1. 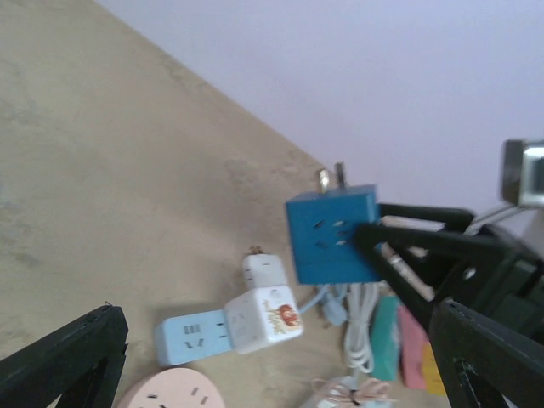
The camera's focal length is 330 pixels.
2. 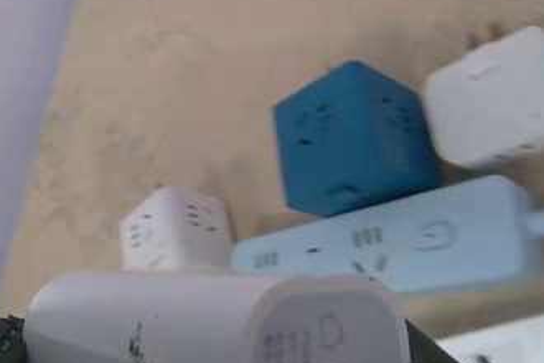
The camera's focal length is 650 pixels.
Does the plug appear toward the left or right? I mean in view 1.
left
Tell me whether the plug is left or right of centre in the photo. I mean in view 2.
right
